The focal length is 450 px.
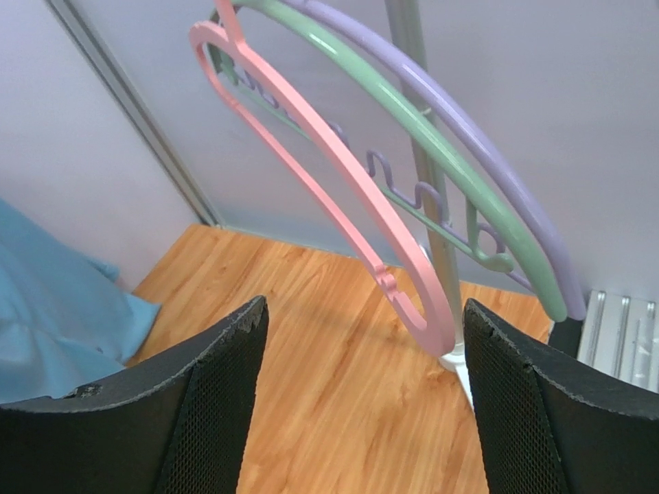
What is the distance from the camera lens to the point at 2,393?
0.449 m

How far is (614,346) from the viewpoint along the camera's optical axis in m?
0.528

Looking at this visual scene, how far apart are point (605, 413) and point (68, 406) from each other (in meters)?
0.074

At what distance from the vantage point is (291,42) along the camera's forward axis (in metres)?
0.524

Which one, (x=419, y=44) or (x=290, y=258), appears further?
(x=290, y=258)

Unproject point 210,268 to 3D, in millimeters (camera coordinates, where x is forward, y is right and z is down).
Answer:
(844, -218, 40)

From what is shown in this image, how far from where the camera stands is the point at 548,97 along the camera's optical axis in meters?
0.421

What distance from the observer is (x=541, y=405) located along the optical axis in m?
0.077

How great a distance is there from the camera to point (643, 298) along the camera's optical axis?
0.545 m

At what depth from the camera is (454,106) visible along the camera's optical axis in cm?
18.2

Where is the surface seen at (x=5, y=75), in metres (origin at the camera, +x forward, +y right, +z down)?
(0.633, -0.432, -0.230)

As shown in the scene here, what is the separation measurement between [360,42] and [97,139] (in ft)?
2.169

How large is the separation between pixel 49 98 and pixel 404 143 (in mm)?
524

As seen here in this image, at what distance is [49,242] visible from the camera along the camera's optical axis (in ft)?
2.209

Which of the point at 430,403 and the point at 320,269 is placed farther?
the point at 320,269

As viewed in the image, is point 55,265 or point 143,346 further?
point 143,346

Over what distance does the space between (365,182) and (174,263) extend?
0.752 metres
